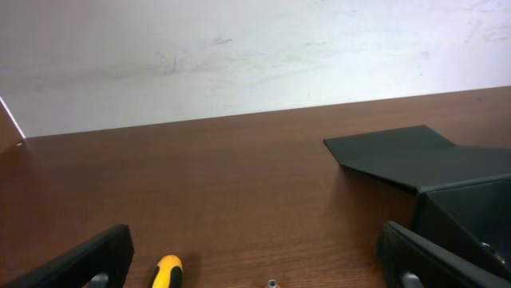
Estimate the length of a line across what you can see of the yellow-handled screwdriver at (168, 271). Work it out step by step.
Actual span ≈ 2.5 cm
Edges: (155, 271), (182, 271)
Span in the image = 182 − 155 = 27 px
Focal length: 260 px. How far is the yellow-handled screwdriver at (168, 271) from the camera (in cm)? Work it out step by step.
Depth = focal length × actual span ÷ span in the image = 260 × 2.5 ÷ 27 = 24.1 cm
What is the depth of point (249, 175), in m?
0.41
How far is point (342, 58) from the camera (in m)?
0.59
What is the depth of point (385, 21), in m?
0.56
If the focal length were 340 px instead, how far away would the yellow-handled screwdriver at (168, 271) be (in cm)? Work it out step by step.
Depth = focal length × actual span ÷ span in the image = 340 × 2.5 ÷ 27 = 31.5 cm
